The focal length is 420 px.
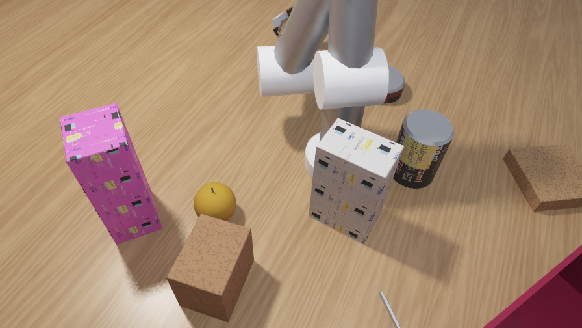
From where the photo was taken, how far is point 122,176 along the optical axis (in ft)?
1.634

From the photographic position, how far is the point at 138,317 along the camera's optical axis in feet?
1.725

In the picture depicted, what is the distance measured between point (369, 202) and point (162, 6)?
74.9cm

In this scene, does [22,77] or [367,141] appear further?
[22,77]

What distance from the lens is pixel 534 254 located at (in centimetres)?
59.7

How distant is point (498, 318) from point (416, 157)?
28.1 centimetres

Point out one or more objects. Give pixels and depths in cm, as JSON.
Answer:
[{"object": "can", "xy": [422, 147], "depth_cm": 58.9}, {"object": "box", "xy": [110, 172], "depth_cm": 48.4}]

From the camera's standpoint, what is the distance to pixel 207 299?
481 millimetres

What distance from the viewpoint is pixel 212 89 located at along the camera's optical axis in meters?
0.805

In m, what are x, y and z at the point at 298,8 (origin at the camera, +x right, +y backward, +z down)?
(0.010, -0.539, -0.201)

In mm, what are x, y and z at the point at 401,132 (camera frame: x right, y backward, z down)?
(163, -616, -47)

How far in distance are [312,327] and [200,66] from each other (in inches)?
22.01

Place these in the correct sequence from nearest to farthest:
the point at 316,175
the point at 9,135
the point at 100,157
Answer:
the point at 100,157, the point at 316,175, the point at 9,135

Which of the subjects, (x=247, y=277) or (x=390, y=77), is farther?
(x=390, y=77)

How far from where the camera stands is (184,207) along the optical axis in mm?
631

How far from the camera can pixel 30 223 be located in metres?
0.607

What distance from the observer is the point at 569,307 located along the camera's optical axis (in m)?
0.546

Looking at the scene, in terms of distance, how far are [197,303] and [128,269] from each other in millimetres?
126
